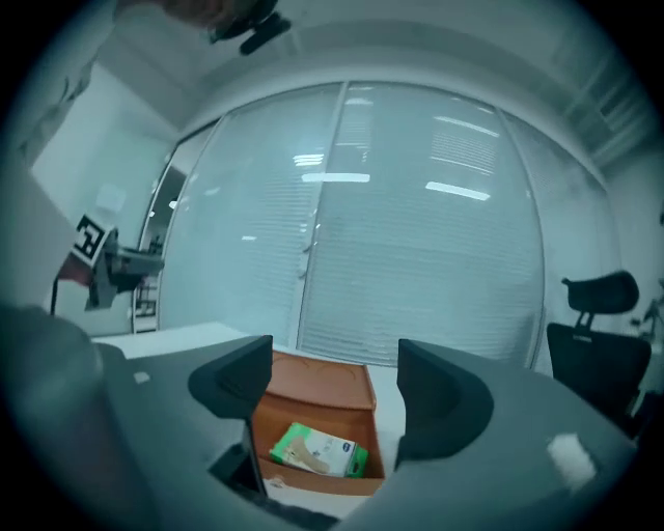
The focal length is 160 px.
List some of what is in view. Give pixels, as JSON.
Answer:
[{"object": "bandage box", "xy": [317, 452]}]

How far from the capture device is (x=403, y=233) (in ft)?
1.706

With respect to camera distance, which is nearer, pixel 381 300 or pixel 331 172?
pixel 381 300

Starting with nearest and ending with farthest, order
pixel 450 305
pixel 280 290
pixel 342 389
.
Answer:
pixel 342 389, pixel 450 305, pixel 280 290

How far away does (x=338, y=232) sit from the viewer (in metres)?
0.569

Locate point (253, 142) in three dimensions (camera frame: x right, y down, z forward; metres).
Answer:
(-0.494, -0.747, 0.771)

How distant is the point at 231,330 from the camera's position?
577 millimetres

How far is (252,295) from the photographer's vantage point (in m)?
0.609

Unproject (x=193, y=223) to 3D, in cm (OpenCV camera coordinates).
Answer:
(-86.8, -24.3, 77.0)

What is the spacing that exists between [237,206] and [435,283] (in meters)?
0.940

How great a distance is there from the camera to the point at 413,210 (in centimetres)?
52.2

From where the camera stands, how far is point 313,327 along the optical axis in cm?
53.6

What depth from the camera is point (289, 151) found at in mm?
689

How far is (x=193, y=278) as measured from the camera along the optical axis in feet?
2.303

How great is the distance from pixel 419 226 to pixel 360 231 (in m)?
0.215

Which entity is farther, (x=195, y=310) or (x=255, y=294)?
(x=195, y=310)

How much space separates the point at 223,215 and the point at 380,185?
0.783m

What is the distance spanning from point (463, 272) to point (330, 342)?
534 millimetres
